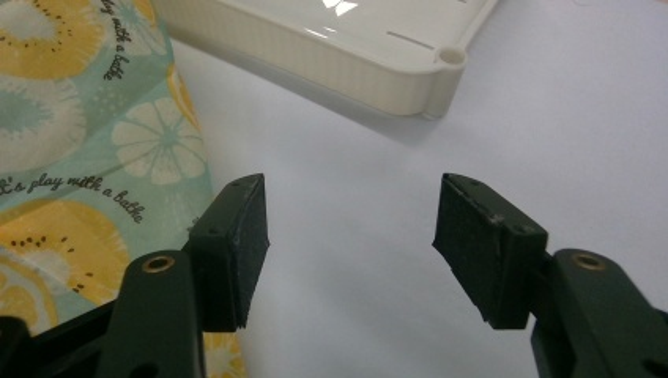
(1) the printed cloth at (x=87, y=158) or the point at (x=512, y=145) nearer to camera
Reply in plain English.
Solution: Looking at the printed cloth at (x=87, y=158) and the point at (x=512, y=145), what sits nearer the lens is the printed cloth at (x=87, y=158).
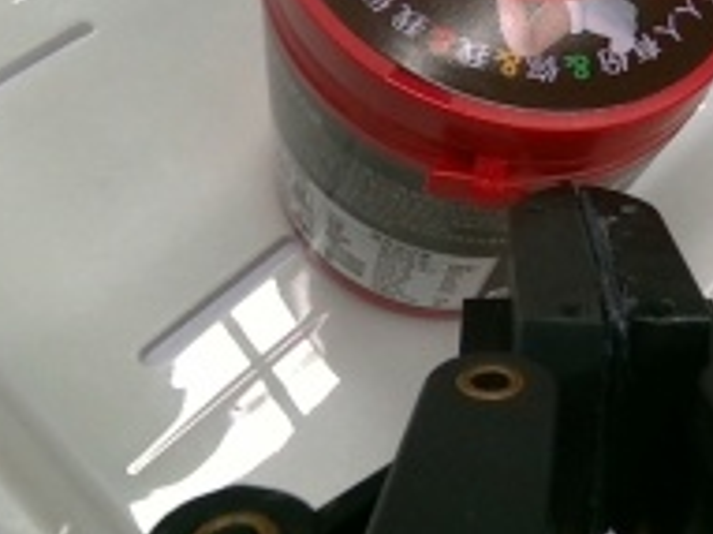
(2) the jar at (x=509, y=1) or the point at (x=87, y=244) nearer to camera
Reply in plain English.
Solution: Looking at the jar at (x=509, y=1) and the point at (x=87, y=244), what sits nearer the lens is the jar at (x=509, y=1).
